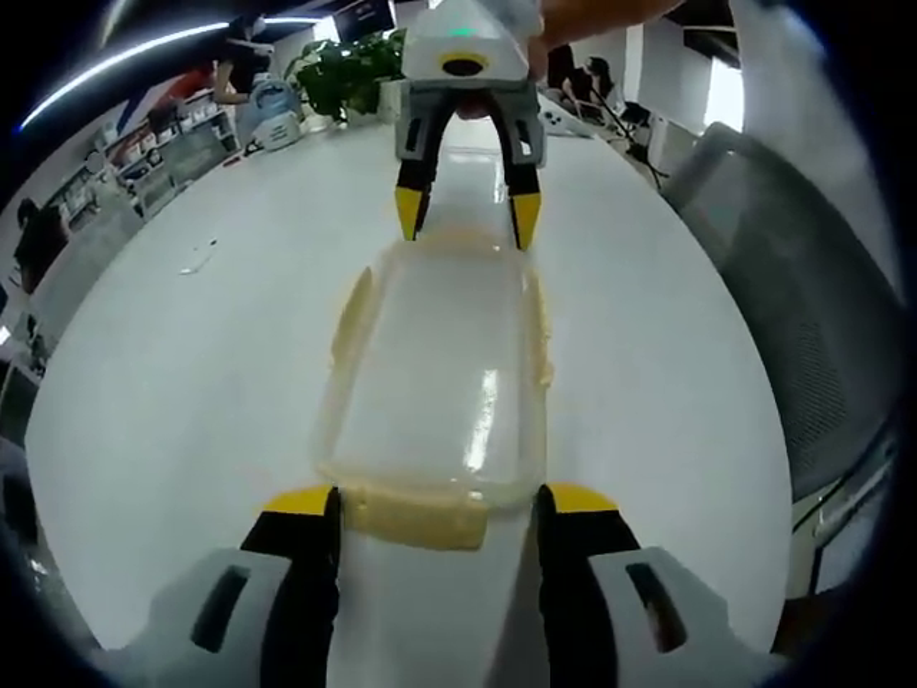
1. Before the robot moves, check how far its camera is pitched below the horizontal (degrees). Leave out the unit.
53
